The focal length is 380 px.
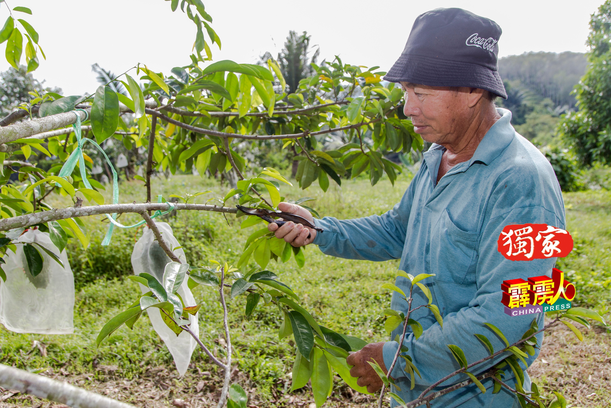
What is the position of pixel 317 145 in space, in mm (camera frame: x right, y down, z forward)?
(75, -358, 2320)

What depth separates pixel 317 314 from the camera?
2846 millimetres

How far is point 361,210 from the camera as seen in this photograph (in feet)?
19.2

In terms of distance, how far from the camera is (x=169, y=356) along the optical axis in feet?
7.54

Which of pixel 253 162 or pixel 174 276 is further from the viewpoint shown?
pixel 253 162

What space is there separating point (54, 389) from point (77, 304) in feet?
9.89

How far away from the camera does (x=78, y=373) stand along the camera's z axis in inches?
83.3

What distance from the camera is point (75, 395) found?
15.7 inches

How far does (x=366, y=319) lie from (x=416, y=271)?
1840 mm

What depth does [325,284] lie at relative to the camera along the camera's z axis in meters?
3.38

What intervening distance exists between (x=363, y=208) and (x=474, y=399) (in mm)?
4933

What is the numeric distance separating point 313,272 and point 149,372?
1808 mm

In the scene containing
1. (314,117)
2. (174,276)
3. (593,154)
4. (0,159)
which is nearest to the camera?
(174,276)

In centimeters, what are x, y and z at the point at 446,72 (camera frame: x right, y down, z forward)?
(36, -34, 97)

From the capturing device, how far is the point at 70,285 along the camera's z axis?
5.48 feet

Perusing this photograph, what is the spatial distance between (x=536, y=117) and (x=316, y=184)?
2553 centimetres

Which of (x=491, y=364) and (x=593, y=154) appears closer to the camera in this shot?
(x=491, y=364)

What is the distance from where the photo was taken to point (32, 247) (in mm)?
1334

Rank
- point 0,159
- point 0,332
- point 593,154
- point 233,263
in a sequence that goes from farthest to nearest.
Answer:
point 593,154
point 233,263
point 0,332
point 0,159

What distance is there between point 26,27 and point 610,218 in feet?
22.7

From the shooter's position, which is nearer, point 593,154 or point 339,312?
point 339,312

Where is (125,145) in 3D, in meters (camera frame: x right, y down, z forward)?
(-1.01, -0.33, 2.14)

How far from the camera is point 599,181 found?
9781mm
